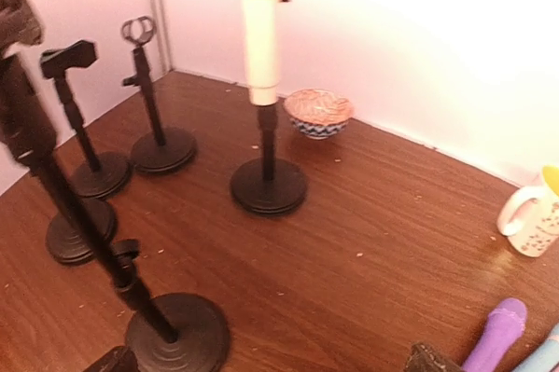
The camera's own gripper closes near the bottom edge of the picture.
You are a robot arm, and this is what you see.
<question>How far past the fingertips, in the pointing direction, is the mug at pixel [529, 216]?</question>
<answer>9.1 inches</answer>
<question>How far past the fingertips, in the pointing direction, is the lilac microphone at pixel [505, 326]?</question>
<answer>4.7 inches</answer>
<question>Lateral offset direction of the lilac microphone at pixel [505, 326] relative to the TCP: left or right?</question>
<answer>Right</answer>
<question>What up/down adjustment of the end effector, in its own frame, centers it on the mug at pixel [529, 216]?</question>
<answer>2.7 inches down</answer>
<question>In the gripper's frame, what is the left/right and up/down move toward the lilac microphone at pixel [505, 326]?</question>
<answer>10.4 inches right, 5.8 inches down</answer>
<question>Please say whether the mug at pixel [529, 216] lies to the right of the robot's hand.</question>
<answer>Yes</answer>
